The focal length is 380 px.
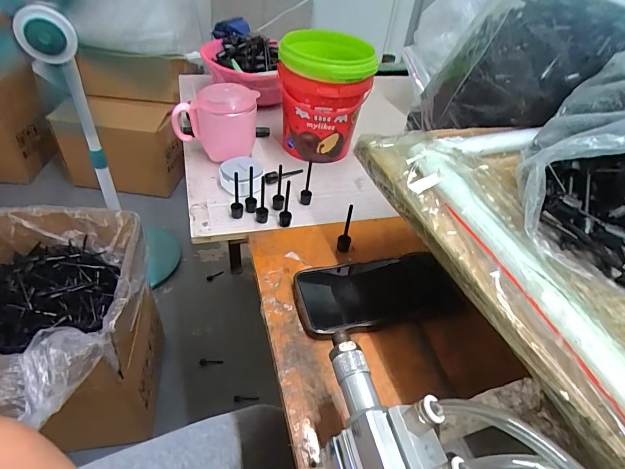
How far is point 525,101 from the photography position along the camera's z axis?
40.3 cm

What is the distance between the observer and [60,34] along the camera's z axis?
0.764 metres

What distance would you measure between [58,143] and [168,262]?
0.715 m

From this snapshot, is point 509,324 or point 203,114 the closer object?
point 509,324

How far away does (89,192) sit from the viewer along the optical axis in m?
1.627

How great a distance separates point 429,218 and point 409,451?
6.24 inches

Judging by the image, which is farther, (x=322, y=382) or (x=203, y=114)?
(x=203, y=114)

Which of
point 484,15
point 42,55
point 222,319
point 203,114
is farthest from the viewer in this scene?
point 222,319

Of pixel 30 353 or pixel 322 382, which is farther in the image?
pixel 30 353

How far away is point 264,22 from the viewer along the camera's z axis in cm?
113.7

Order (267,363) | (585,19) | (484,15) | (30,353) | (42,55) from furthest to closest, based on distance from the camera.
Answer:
(267,363)
(42,55)
(30,353)
(484,15)
(585,19)

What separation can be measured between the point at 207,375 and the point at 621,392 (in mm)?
1036

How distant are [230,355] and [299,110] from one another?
803 millimetres

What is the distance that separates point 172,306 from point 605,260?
1.192 m

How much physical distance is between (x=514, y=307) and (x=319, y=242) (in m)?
0.250

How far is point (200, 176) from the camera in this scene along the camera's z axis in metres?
0.530

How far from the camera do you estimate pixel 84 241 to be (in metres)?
0.872

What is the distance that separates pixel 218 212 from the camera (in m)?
0.478

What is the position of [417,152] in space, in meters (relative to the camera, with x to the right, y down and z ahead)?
(0.092, -0.071, 0.331)

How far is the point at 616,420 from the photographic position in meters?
0.175

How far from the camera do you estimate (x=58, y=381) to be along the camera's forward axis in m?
0.566

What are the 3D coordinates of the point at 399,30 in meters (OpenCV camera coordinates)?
(0.383, -0.894, 1.660)

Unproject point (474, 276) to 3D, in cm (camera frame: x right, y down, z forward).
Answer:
(10.5, 2.7, 24.6)
